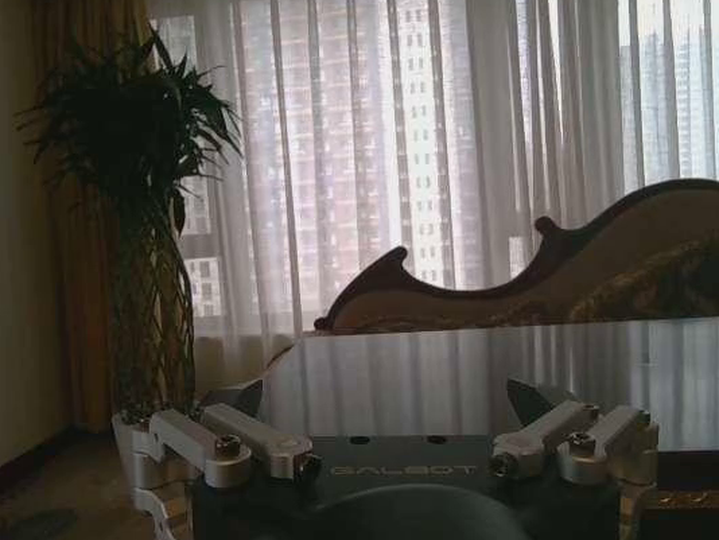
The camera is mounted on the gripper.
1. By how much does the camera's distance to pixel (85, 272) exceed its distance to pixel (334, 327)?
about 54cm
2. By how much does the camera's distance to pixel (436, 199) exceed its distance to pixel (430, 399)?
about 213cm
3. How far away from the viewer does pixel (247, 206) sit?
about 267cm
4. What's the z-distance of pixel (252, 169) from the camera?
about 264cm
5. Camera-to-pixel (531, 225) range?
about 257cm
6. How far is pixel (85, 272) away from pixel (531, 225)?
about 217cm
